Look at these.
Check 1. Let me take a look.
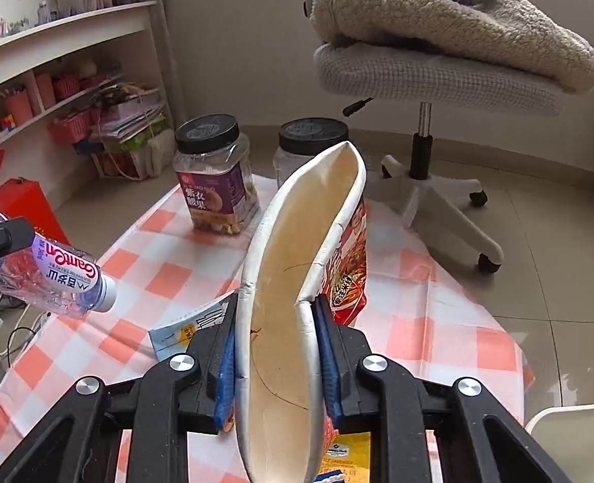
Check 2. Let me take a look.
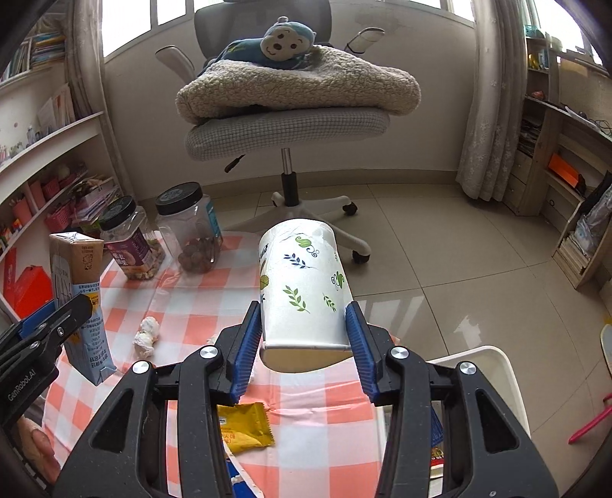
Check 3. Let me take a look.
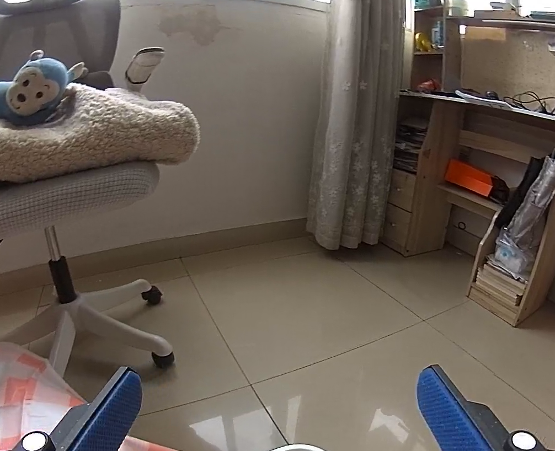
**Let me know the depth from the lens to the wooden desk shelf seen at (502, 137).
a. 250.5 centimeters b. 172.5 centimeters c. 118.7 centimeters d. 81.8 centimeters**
c.

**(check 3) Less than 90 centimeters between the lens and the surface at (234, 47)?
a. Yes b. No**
b.

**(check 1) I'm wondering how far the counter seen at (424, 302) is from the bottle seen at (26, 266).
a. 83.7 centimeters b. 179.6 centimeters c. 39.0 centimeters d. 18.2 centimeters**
c.

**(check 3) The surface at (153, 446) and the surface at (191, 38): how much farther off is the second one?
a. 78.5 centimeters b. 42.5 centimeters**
a.

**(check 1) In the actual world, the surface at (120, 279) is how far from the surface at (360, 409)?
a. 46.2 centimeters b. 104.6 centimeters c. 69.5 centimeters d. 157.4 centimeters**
a.

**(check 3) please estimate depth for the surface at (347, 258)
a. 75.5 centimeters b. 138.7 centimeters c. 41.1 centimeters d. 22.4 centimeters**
b.

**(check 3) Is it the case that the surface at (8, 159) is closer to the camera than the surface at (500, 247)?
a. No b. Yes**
b.

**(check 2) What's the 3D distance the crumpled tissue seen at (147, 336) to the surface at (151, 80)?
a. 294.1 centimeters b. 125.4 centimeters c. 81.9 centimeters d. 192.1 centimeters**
b.

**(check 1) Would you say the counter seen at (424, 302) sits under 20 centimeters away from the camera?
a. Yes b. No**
b.

